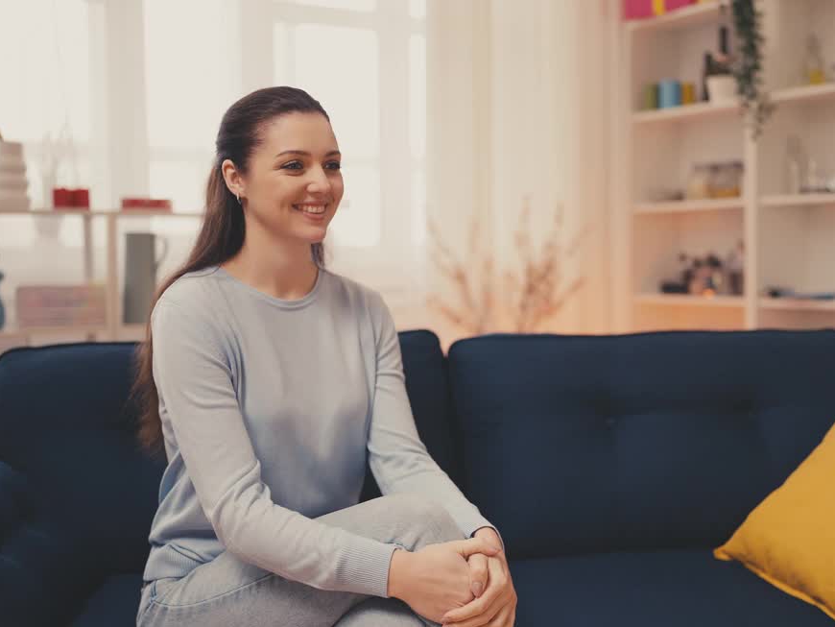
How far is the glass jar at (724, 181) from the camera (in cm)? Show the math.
Edges: (726, 161), (726, 198)
Real span ~ 15.5 cm
Span in pixels = 198 - 161 = 37 px
Focal length ~ 1060 px
Depth = focal length * real span / span in pixels = 1060 * 15.5 / 37 = 444.1 cm
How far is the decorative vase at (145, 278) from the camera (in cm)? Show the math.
Edges: (146, 231), (143, 325)
Real span ~ 33.0 cm
Span in pixels = sqrt((146 - 143)**2 + (325 - 231)**2) = 94 px
Depth = focal length * real span / span in pixels = 1060 * 33.0 / 94 = 372.1 cm
